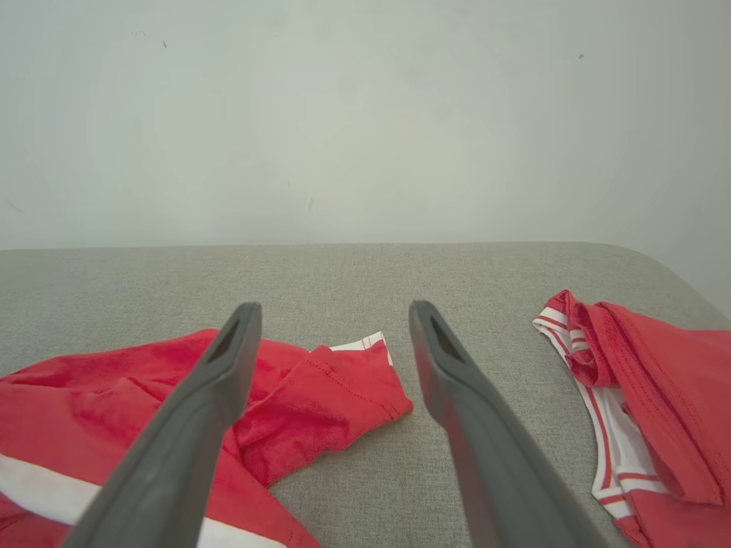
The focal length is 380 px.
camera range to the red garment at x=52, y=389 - 21.5 centimetres
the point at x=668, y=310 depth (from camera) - 34.4 centimetres
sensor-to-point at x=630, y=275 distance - 39.9 centimetres
